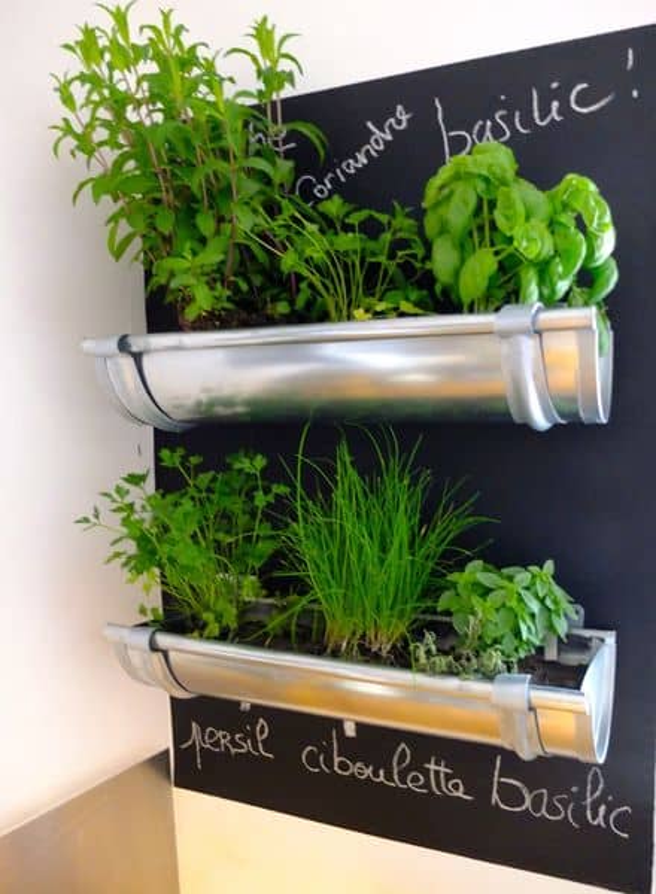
Operator: How broad is the gutter bracket seen at x=525, y=367 in centimeters? Number only.
Robot: 4.2
Operator: Depth reading at the gutter bracket seen at x=525, y=367 in centimeters? Number only.
Robot: 110.7
Operator: In the real world, how long is the metal gutter planter seen at x=370, y=371 in centimeters? Number only.
Robot: 53.6
